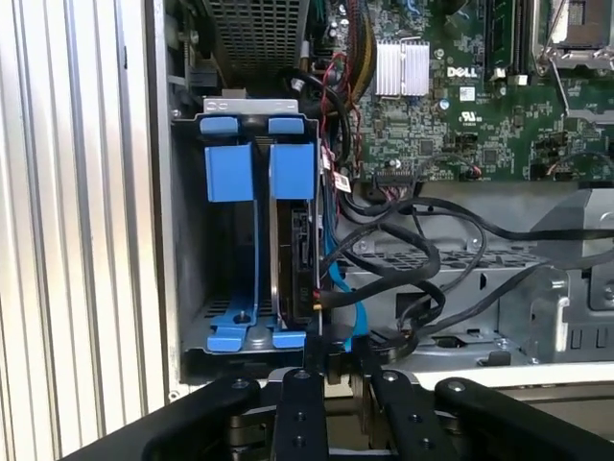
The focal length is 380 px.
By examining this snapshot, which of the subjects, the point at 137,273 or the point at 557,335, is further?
the point at 137,273

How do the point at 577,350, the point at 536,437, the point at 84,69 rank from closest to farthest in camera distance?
the point at 536,437 → the point at 577,350 → the point at 84,69

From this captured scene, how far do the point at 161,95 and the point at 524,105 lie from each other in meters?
0.308

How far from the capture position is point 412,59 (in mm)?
311

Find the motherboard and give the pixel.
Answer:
(460,115)

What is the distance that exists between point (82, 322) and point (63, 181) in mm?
122

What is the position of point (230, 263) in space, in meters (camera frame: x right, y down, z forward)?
(-0.064, 0.024, 0.325)

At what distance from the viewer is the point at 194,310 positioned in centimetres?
22.0

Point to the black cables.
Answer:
(422, 260)

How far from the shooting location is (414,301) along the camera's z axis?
9.92 inches

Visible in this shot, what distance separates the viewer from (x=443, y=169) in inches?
12.94

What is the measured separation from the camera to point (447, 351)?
23.0cm

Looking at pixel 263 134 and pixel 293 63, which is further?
pixel 293 63

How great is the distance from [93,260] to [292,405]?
0.961ft

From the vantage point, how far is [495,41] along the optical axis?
1.015ft

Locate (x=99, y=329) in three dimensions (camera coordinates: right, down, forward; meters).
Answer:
(-0.180, 0.082, 0.328)

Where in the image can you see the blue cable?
(338, 282)

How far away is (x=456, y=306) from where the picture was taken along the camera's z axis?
255mm

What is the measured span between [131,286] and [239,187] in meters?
0.201

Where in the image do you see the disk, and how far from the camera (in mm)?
[295, 250], 190 mm

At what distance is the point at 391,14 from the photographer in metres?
0.311
